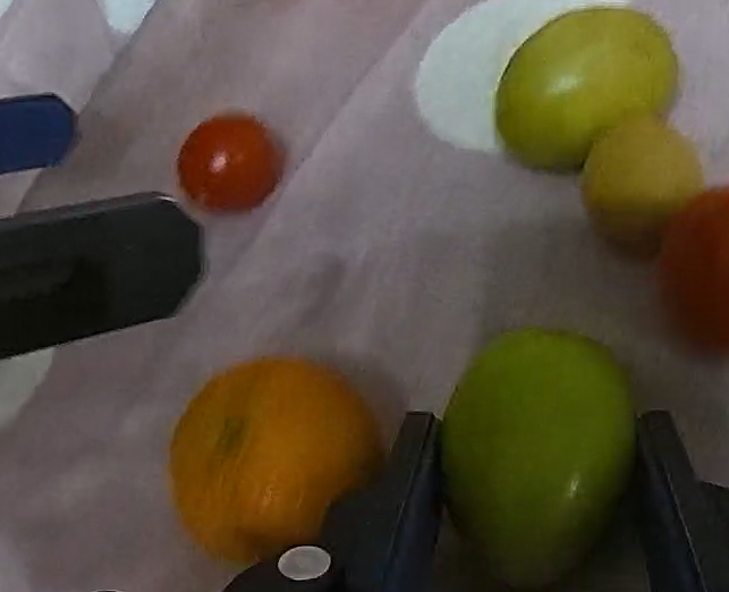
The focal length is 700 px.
- Between the spot at pixel [152, 199] and the spot at pixel [670, 24], which is nearer the lens?
- The spot at pixel [152, 199].
- Between the spot at pixel [93, 371] and the spot at pixel [550, 255], which is nearer the lens?
- The spot at pixel [550, 255].
- Between the spot at pixel [659, 73] and the spot at pixel [405, 75], which is nearer the lens?
- The spot at pixel [659, 73].
- What's the camera depth reading for the spot at pixel [626, 532] in mm?
- 102 millimeters.
- Measure how far the spot at pixel [405, 75] and the spot at pixel [93, 371] are from each other. (in mm)
- 117 millimeters.
